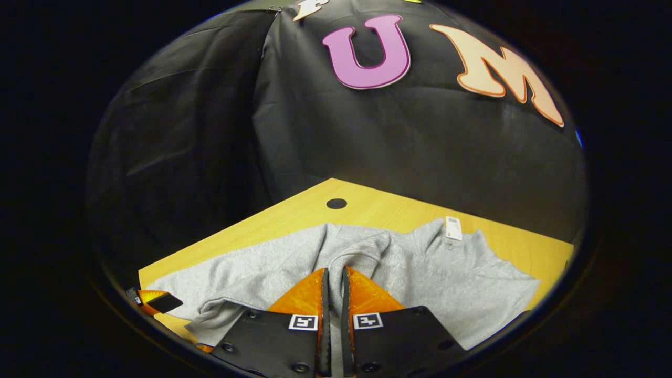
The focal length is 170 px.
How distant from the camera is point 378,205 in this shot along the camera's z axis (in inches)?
18.19

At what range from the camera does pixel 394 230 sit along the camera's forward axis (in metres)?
0.36

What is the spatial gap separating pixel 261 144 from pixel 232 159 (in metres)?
0.20

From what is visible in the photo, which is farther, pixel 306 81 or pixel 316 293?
pixel 306 81

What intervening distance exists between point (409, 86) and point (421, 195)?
34.4 centimetres

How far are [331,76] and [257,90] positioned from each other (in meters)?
0.52

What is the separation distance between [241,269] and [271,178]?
32.27 inches

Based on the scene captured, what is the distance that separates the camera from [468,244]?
0.805 ft

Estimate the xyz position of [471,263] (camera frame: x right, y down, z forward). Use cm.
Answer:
(23.6, 14.0, 20.0)

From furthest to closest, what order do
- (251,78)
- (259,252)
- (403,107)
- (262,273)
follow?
(251,78), (403,107), (259,252), (262,273)

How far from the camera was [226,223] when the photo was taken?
2.640ft

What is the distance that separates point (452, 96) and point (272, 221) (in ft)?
1.88

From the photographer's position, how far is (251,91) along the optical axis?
0.68m

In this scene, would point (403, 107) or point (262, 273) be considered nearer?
point (262, 273)

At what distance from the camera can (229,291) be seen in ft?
0.52

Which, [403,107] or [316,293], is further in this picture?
[403,107]

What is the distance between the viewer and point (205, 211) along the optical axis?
674mm

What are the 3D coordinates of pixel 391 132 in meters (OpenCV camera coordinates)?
(0.147, -0.191, 0.418)

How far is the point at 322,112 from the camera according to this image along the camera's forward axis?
1.727 ft

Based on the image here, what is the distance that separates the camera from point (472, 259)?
8.18 inches

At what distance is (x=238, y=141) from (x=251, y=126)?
0.13 metres

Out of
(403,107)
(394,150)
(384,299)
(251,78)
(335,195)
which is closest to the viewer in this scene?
(384,299)

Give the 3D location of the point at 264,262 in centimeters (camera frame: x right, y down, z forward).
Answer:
(-12.6, 13.5, 25.0)
